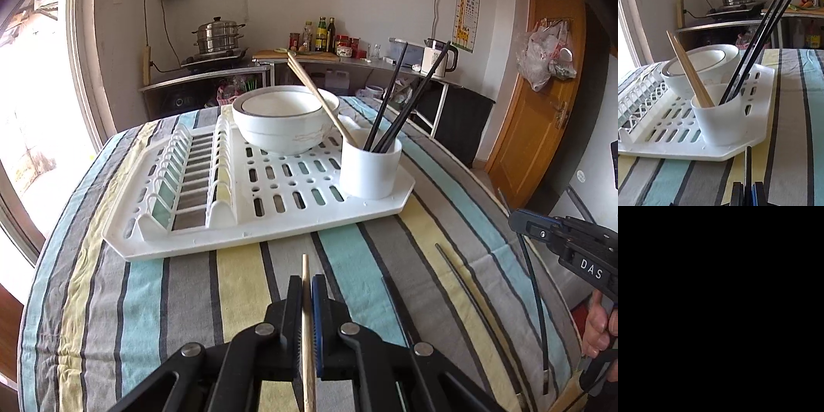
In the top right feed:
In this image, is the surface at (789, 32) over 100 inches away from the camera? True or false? false
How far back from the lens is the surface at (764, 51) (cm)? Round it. 59 centimeters
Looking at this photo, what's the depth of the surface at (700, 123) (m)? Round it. 0.27 meters
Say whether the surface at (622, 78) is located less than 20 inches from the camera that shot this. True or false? false
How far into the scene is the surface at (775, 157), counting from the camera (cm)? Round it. 25 centimeters
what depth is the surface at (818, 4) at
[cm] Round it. 127 centimeters
